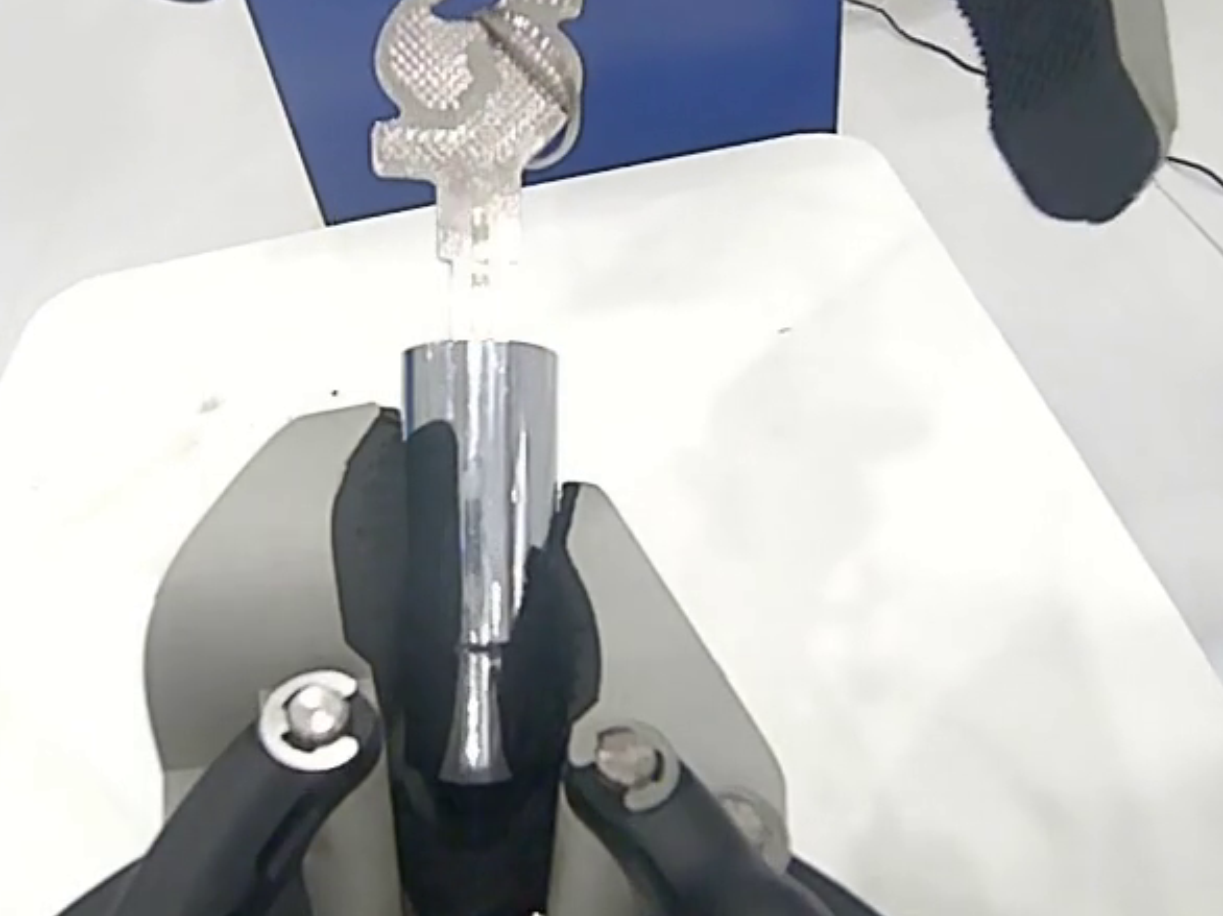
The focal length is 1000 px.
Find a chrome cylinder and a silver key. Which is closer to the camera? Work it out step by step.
Chrome cylinder: pixel (474, 387), depth ≈ 11.3 cm
Silver key: pixel (483, 88), depth ≈ 13.4 cm
Compare the depths: 11.3 < 13.4
Answer: chrome cylinder
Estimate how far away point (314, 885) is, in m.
0.087
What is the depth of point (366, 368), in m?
0.593
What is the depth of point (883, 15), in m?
2.105
